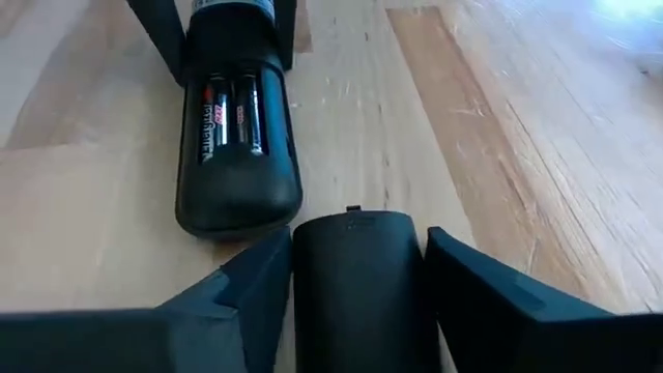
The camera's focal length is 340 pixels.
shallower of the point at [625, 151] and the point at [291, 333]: the point at [291, 333]
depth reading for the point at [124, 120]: 14.7 centimeters
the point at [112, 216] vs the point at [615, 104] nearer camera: the point at [112, 216]
